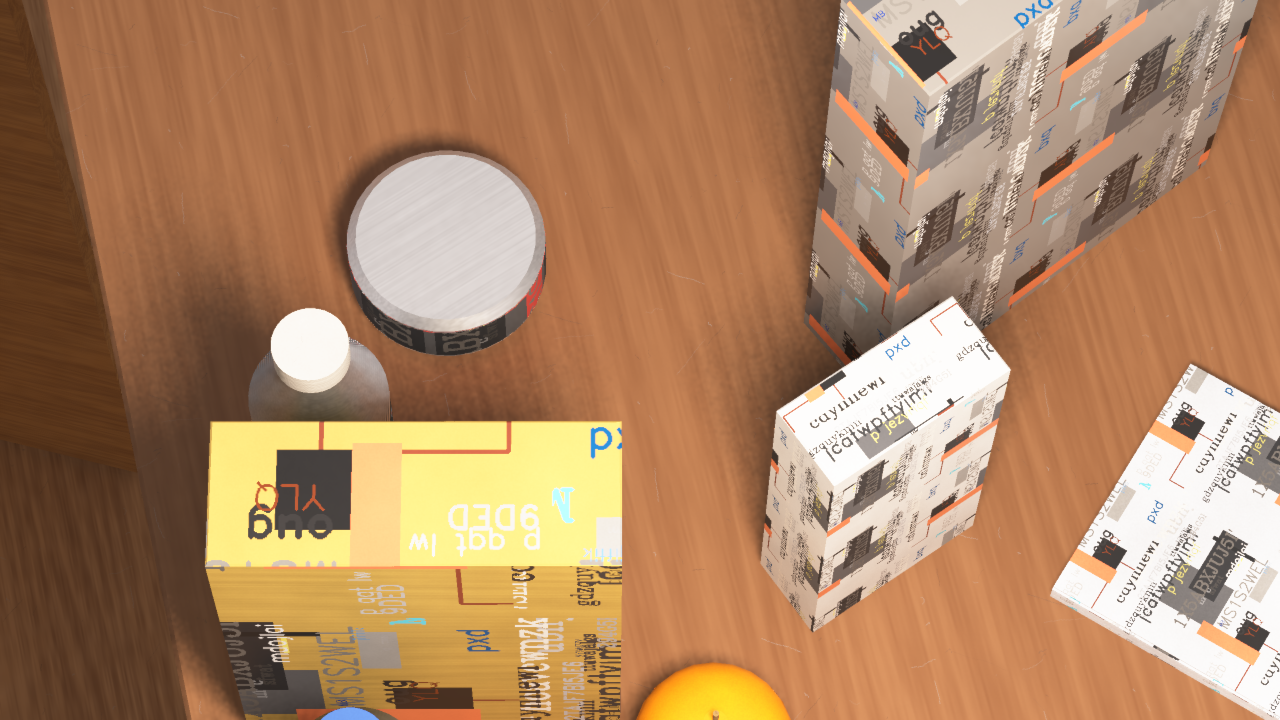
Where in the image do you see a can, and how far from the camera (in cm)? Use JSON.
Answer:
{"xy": [447, 253], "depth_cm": 174.8}

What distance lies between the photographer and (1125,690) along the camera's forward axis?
5.620ft

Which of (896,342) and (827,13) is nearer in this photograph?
(896,342)

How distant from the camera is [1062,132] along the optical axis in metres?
1.624

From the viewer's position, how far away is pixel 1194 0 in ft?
5.259

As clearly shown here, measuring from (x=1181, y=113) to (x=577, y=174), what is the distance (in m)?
0.269

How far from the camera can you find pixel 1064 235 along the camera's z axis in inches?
68.62

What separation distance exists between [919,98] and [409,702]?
35.7cm

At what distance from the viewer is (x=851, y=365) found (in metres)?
1.577

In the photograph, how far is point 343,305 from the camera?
177.7cm

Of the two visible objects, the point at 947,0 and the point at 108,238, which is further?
the point at 108,238

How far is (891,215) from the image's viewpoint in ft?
5.226

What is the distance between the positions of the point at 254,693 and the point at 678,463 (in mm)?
214

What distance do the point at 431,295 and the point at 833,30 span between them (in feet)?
0.753

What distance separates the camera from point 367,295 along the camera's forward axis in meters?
1.744

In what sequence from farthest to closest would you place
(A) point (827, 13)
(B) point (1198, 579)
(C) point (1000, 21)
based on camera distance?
(A) point (827, 13) → (B) point (1198, 579) → (C) point (1000, 21)

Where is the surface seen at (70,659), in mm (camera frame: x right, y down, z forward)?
(-375, 197, 2706)

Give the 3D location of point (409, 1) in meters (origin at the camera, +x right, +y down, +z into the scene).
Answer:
(-0.103, -0.160, 1.833)
